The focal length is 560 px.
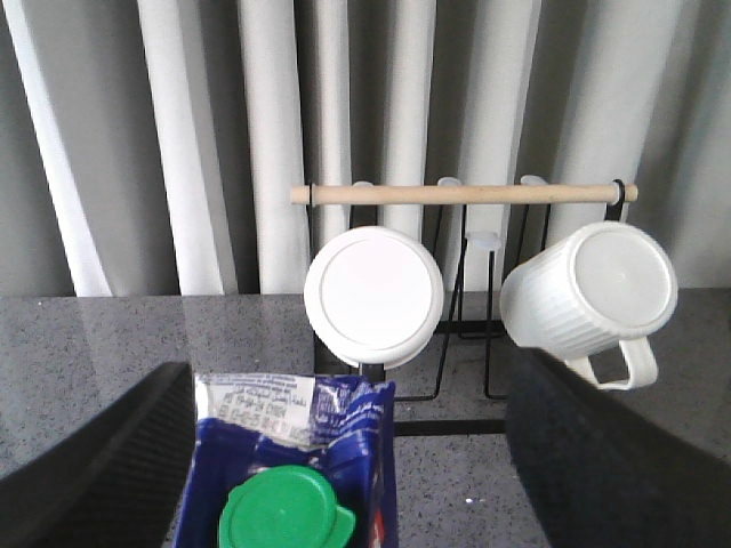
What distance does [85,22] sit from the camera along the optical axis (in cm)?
46.5

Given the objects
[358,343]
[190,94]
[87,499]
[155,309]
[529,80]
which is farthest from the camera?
[155,309]

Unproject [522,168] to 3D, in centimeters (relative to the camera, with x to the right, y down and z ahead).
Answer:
(15.7, -8.1, 56.2)

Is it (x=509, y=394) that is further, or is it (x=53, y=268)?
(x=53, y=268)

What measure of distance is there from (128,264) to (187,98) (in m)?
0.19

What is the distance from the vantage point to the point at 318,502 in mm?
145

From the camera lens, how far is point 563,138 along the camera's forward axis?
22.11 inches

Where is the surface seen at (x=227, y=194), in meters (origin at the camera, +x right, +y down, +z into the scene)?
(-0.134, -0.053, 0.544)

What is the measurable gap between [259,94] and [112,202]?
18.1 centimetres

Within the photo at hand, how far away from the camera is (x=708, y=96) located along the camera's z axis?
1.782 feet

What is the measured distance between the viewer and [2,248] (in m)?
0.56

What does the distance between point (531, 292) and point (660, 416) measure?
0.573 feet

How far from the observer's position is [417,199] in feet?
1.30

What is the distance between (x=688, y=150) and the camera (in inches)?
22.72

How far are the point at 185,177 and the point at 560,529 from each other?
48.3cm

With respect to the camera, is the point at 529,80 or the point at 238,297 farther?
the point at 238,297

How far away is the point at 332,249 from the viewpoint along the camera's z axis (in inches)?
13.77

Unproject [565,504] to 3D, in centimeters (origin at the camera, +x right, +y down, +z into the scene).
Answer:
(3.1, 4.0, 8.7)

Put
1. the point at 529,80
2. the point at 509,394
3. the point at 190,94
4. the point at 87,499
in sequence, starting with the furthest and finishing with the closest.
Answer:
the point at 529,80 > the point at 190,94 > the point at 509,394 > the point at 87,499

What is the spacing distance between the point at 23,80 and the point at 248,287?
0.908 ft

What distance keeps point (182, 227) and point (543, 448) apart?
19.63 inches

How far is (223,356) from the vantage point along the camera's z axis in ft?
1.63
